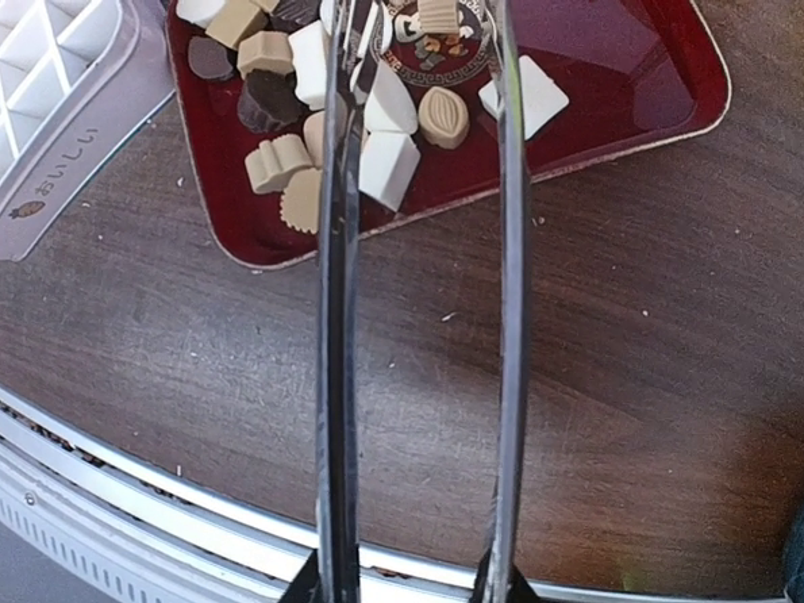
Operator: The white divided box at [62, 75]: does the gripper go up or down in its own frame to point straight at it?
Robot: up
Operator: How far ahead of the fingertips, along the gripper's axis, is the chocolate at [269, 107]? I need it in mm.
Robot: 127 mm
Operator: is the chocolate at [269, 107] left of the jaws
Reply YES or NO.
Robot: YES
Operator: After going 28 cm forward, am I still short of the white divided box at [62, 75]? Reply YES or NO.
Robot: NO
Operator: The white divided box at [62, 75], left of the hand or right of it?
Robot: left
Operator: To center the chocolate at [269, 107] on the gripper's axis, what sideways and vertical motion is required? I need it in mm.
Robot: left 56 mm, up 99 mm
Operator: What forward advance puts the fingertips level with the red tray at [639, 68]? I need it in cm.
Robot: 14 cm
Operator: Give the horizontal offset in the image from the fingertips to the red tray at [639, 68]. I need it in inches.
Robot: right 4 in
